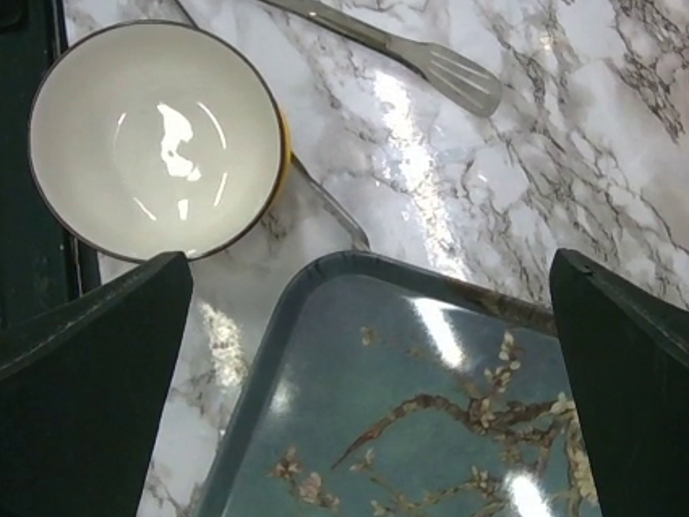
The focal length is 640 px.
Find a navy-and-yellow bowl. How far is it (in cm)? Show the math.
Position in the image: (159, 138)
Edges: (73, 47), (238, 239)
Span in the image = √((238 - 73)² + (239 - 47)²) = 253 px
Actual span ≈ 11.3 cm
Depth = focal length · actual span / span in the image = 640 · 11.3 / 253 = 28.6 cm
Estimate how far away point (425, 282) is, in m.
0.38
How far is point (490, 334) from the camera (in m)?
0.37
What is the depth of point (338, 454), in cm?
34.9
